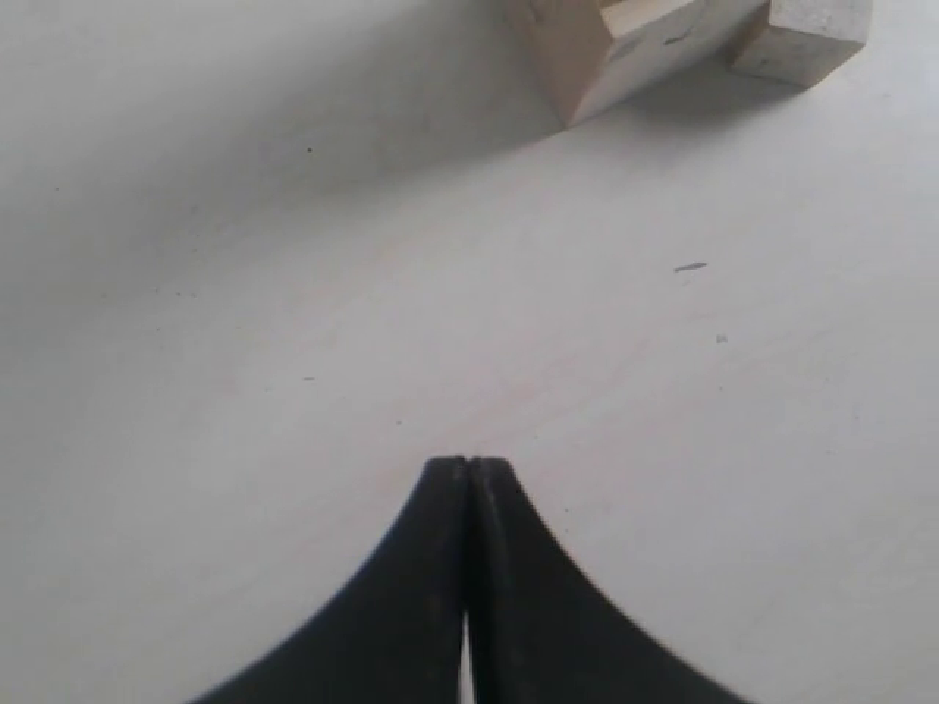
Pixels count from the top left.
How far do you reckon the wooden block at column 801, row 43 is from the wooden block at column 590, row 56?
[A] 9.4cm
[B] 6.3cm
A

